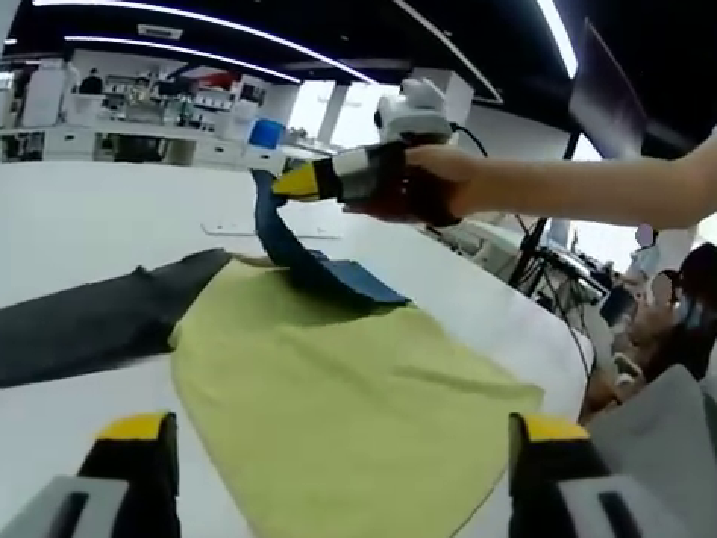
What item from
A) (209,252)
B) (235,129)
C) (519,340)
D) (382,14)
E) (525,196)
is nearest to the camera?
(525,196)

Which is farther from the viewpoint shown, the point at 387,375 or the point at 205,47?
the point at 205,47

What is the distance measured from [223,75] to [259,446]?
7224 mm

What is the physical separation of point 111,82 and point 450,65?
5.865 m

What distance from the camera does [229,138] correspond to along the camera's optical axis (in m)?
2.284

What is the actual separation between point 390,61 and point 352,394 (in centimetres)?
567.7

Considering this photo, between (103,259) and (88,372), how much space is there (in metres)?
0.203

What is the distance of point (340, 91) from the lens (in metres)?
5.743

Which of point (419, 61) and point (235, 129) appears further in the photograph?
point (419, 61)

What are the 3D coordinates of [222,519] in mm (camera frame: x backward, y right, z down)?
(-130, -77, 145)

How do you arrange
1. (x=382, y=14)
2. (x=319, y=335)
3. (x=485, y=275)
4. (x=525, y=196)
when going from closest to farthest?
1. (x=525, y=196)
2. (x=319, y=335)
3. (x=485, y=275)
4. (x=382, y=14)

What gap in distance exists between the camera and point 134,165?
0.780 m

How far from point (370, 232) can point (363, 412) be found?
633 millimetres

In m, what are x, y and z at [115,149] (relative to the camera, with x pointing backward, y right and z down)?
(-2.297, -2.343, -1.214)

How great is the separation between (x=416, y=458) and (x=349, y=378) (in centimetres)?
10.0

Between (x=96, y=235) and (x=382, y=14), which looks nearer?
(x=96, y=235)

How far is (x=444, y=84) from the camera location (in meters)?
4.006

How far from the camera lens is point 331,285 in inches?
16.60

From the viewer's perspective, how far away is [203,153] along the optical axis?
210.7cm

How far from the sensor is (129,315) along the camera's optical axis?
0.247 m

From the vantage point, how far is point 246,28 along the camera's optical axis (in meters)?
3.830

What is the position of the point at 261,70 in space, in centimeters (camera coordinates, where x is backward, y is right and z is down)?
(-575.9, -203.4, -435.6)

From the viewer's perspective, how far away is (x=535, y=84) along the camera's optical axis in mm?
3476
